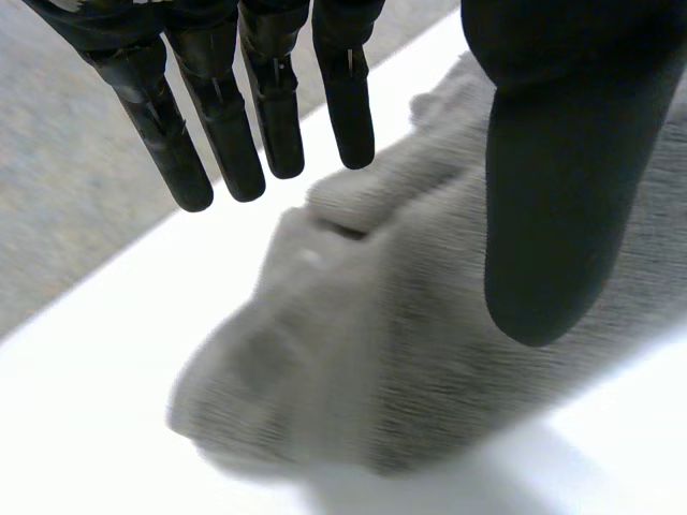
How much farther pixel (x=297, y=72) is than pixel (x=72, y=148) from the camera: 135mm.
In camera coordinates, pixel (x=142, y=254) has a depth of 618mm.
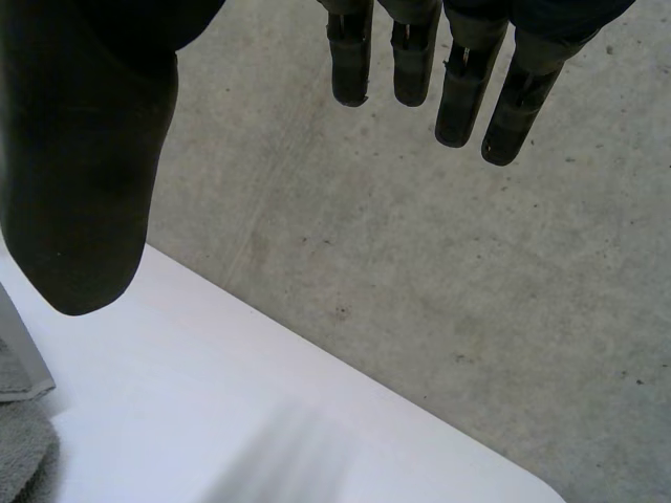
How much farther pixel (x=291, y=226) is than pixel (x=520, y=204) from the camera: 93mm.
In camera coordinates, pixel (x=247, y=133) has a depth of 703mm.
